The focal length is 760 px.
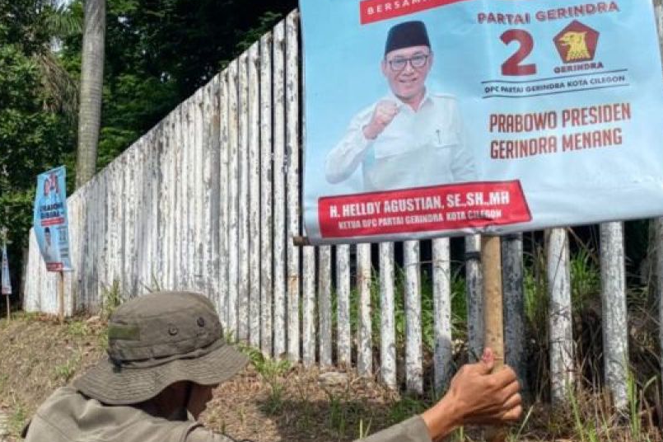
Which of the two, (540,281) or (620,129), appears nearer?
(620,129)

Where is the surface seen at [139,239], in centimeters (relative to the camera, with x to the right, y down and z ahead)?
(-195, 19, 771)

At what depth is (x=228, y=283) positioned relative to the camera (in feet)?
17.9

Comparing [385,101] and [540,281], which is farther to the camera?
[540,281]

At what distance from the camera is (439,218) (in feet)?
7.71

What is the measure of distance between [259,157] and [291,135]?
18.1 inches

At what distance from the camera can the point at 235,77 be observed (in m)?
5.49

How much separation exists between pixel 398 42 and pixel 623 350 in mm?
1322

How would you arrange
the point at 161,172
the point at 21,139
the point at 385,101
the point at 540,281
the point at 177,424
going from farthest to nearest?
the point at 21,139 → the point at 161,172 → the point at 540,281 → the point at 385,101 → the point at 177,424

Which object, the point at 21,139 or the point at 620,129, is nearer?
the point at 620,129

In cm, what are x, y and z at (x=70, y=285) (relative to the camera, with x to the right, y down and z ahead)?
(-362, 90, 1047)

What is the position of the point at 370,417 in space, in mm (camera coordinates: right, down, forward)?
(168, 855, 3273)

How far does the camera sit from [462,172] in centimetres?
231

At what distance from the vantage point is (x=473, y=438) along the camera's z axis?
273 centimetres

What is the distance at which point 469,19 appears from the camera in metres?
2.35

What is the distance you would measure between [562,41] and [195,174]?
4.32 m

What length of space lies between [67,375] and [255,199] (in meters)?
2.41

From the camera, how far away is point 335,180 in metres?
2.57

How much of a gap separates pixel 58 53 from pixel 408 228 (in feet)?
84.7

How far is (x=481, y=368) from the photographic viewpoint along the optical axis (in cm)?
219

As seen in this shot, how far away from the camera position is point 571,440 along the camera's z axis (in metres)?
2.58

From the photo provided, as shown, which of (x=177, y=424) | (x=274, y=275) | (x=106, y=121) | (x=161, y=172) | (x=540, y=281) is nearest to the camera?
(x=177, y=424)

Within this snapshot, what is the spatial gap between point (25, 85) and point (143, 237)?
28.7 ft
